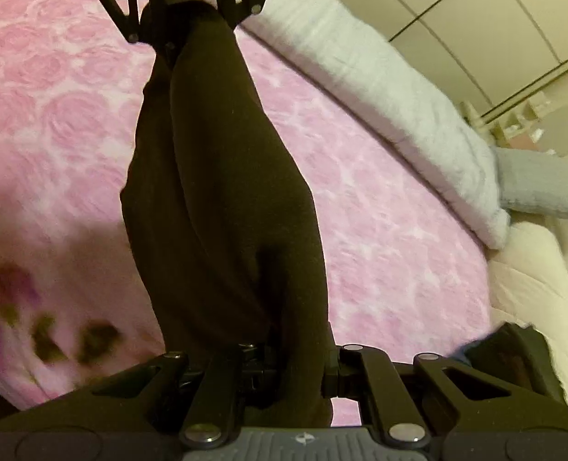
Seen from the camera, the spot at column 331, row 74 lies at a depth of 897 mm.
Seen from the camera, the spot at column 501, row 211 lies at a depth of 1112 mm.
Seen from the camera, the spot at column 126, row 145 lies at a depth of 494 mm.
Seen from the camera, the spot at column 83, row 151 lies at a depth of 443 mm.
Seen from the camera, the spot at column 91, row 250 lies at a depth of 387 mm.
